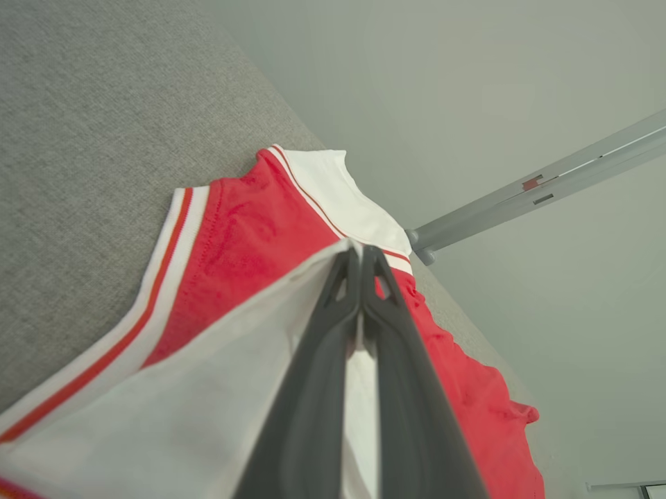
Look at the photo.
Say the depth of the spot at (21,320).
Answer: Approximately 4.3 in.
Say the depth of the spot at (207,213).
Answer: Approximately 7.0 in.
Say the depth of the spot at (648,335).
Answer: Approximately 28.2 in.
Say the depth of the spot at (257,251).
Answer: Approximately 7.5 in.
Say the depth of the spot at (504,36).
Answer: Approximately 18.3 in.
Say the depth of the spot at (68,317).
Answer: Approximately 4.7 in.
